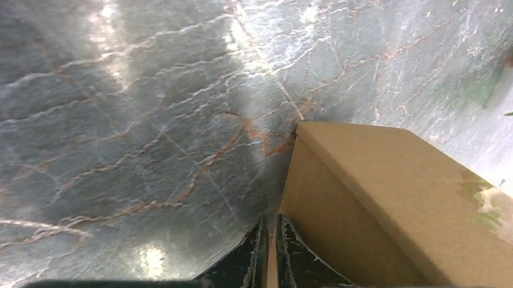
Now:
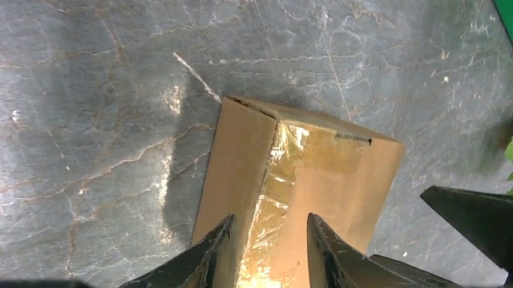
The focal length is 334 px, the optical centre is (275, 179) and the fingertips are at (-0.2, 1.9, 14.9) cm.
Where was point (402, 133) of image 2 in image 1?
[391, 104]
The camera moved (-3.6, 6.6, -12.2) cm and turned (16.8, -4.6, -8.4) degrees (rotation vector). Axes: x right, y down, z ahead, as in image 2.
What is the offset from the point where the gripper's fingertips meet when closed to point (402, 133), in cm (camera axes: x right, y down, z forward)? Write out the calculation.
Match in image 1: (391, 104)
Lens distortion: small
Corrected for the turn = (391, 104) rotated by (-16.8, 4.6, 8.4) degrees = (423, 222)
Disparity in y = 222 - 133 = 89 px
Pixels from centre = 222 - 179 = 43 px
Depth = (focal length · move down - pixels from centre · move ahead) / disparity = (334 · 6.6 - 43 · (-12.2)) / 89 = (2204.4 - (-524.6)) / 89 = 2729 / 89 = 30.7 cm
Right of the camera = (x - centre x) · depth / focal length = (402 - 275) · 30.7 / 334 = 11.7 cm
Down from the camera = (y - centre y) · depth / focal length = (133 - 179) · 30.7 / 334 = -4.2 cm
Offset = (right, down, depth) - fingertips = (11.7, -4.2, 30.7) - (-0.2, 1.9, 14.9) = (11.9, -6.1, 15.8) cm
Would the fingertips close on that exact spot? no
